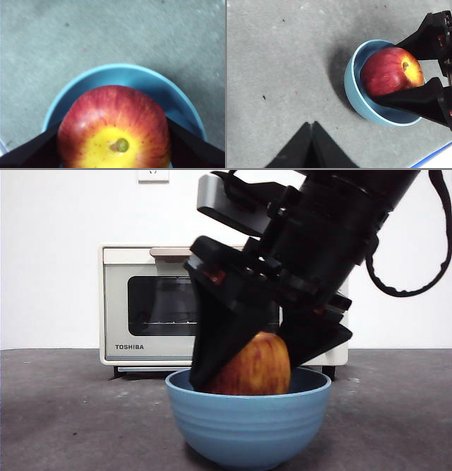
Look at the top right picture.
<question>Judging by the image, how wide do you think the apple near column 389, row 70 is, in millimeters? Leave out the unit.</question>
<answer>76</answer>
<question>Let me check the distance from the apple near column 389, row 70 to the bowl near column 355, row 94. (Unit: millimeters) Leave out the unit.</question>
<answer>52</answer>
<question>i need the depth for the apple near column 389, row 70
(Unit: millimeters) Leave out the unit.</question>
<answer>331</answer>
